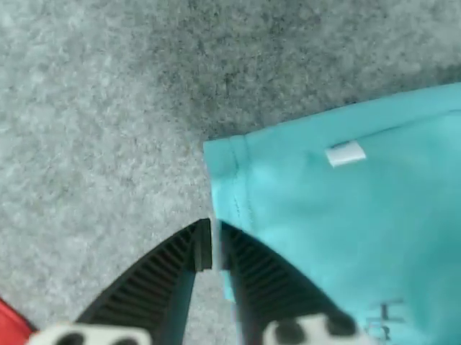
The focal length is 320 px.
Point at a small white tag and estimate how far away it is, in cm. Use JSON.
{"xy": [346, 154], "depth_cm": 14.1}
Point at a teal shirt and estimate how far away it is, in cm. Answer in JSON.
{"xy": [346, 216], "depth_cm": 14.7}
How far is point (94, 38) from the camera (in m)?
0.14
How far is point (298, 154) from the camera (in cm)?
14.3
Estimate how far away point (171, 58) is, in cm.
14.5
